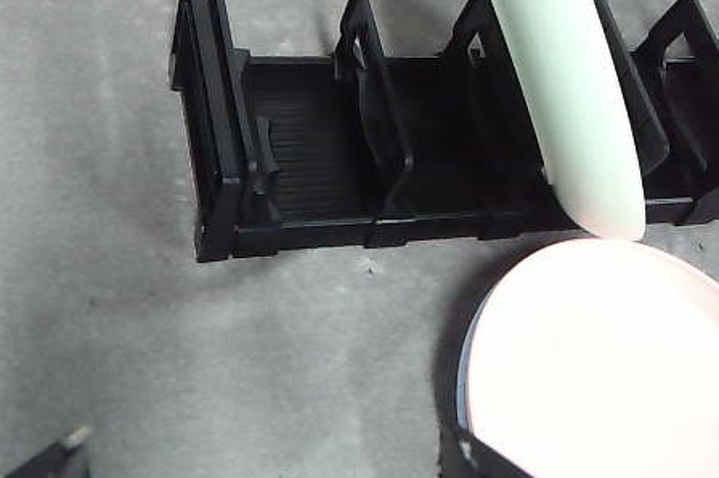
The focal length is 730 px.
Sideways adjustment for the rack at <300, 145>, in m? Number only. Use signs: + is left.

-0.02

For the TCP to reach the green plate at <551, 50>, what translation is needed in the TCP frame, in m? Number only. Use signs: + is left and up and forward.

(-0.11, +0.05, +0.19)

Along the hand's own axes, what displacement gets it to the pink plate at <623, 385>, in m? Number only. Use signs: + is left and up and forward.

(-0.19, -0.12, +0.24)

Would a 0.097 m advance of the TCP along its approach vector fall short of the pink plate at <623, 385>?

yes

